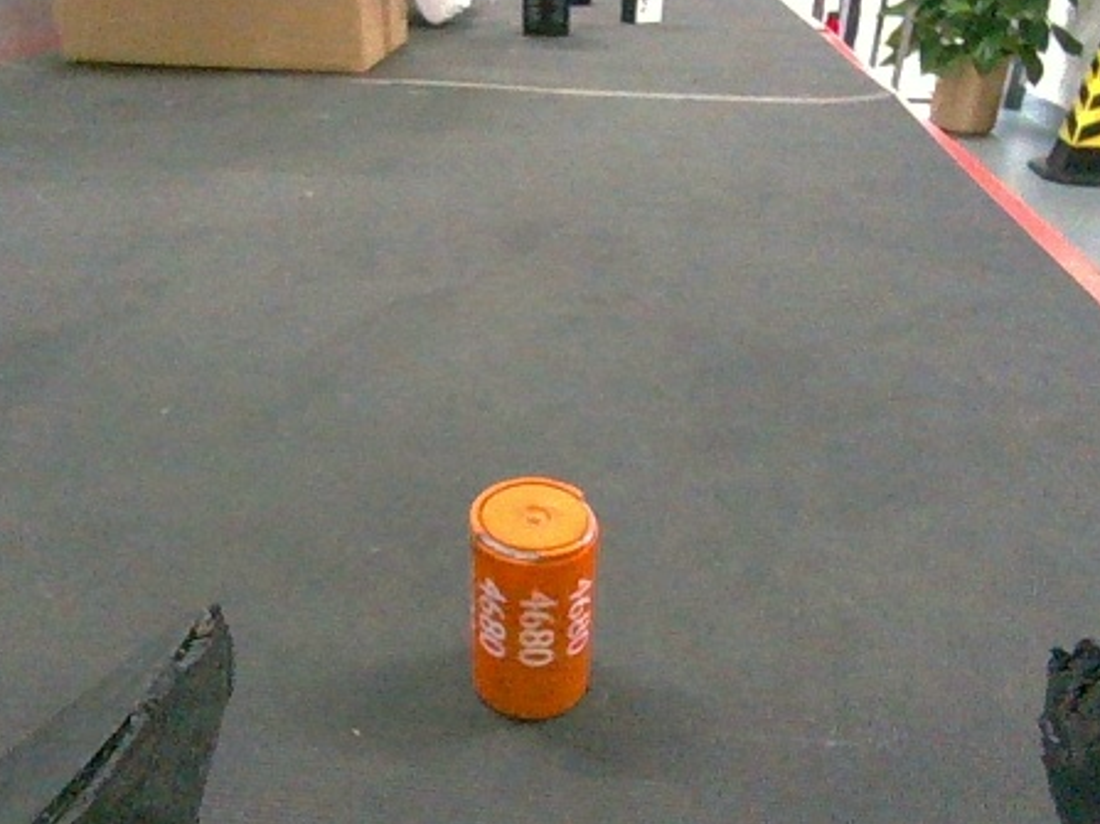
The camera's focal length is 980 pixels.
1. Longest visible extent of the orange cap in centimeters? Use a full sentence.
The actual length of the orange cap is close to 9.0 centimeters.
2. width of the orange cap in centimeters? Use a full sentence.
In reality, the orange cap is 4.3 centimeters wide.
